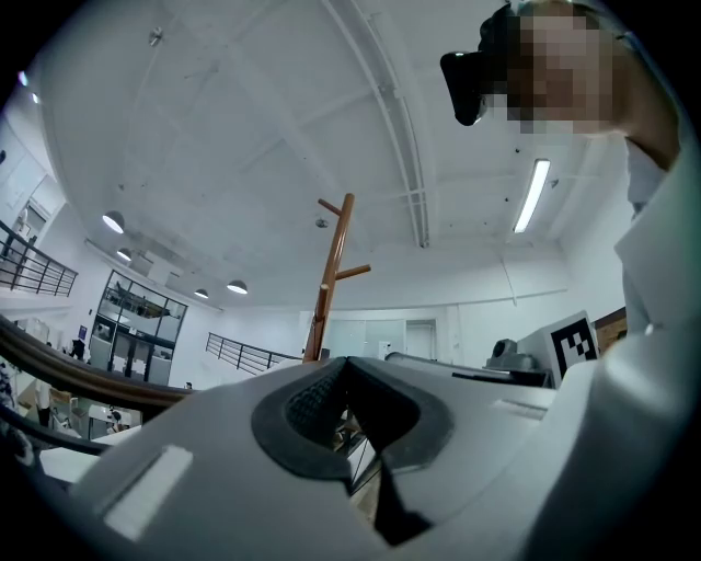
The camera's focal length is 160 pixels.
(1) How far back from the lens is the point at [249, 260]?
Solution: 4542 millimeters
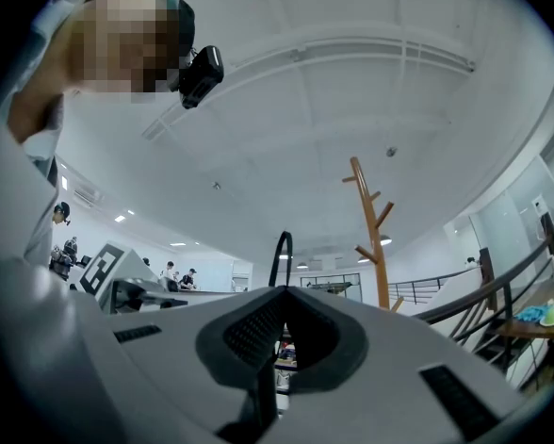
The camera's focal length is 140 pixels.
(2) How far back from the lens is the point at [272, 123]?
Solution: 2152 millimeters
